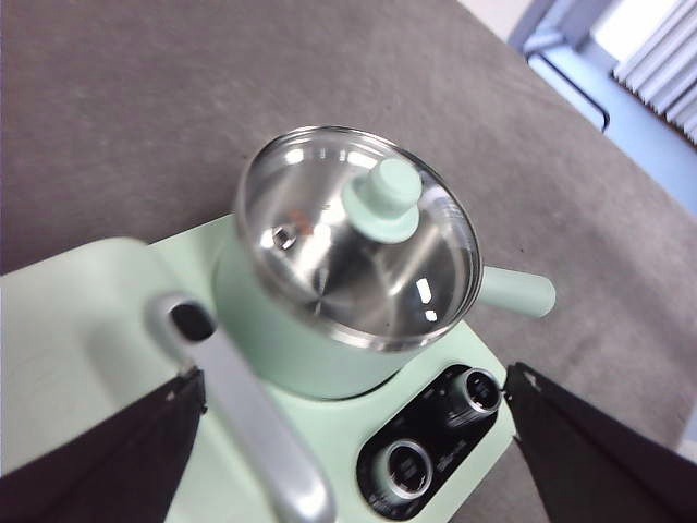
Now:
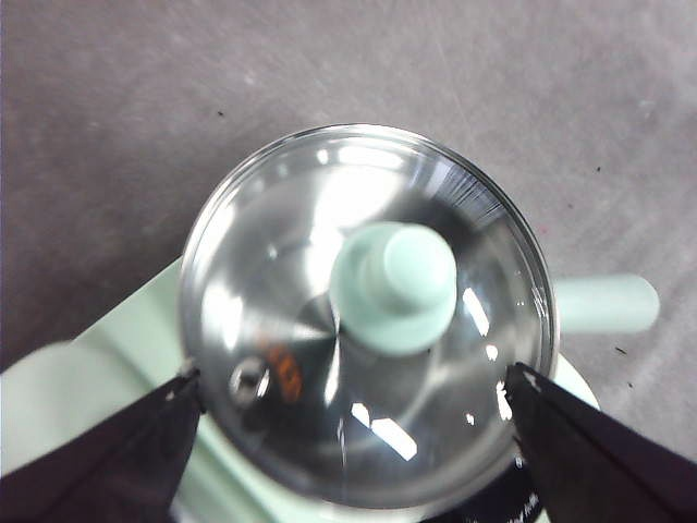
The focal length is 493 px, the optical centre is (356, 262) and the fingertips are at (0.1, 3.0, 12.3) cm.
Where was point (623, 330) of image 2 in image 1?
[527, 309]
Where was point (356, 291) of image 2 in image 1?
[356, 199]
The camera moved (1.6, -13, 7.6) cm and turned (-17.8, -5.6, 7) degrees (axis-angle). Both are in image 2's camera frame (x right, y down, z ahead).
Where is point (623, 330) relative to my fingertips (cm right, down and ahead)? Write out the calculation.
Same point in image 1: (527, 309)
Lens distortion: small
With the camera's turn undone = (527, 309) rotated by (17.8, 5.6, -7) degrees = (584, 127)
Parallax in y = 127 − 330 = -203 px
Pixels from centre = 127 − 262 = -135 px
Depth = (focal length × move down − pixels from centre × move ahead) ÷ parallax = (493 × (-13) − (-135) × 7.6) ÷ (-203) = (-6409 − (-1026)) ÷ (-203) = -5383 ÷ (-203) = 26.5 cm
Right of the camera ≈ 14.2 cm
Down from the camera ≈ 3.7 cm
Offset = (right, down, depth) − fingertips = (14.2, 3.7, 26.5) − (0.1, 3.0, 12.3) = (14.1, 0.7, 14.2) cm
Between the fingers? no
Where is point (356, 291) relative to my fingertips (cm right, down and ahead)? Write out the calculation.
Same point in image 1: (356, 199)
Lens distortion: small
With the camera's turn undone = (356, 199) rotated by (17.8, 5.6, -7) degrees = (388, 28)
Parallax in y = 28 − 291 = -263 px
Pixels from centre = 28 − 262 = -234 px
Depth = (focal length × move down − pixels from centre × move ahead) ÷ parallax = (493 × (-13) − (-234) × 7.6) ÷ (-263) = (-6409 − (-1778.4)) ÷ (-263) = -4630.6 ÷ (-263) = 17.6 cm
Right of the camera = (x − centre x) × depth ÷ focal length = (356 − 356) × 17.6 ÷ 493 = 0.0 cm
Down from the camera = (y − centre y) × depth ÷ focal length = (291 − 262) × 17.6 ÷ 493 = 1.0 cm
Offset = (right, down, depth) − fingertips = (0.0, 1.0, 17.6) − (0.1, 3.0, 12.3) = (-0.1, -2.0, 5.3) cm
Between the fingers? no
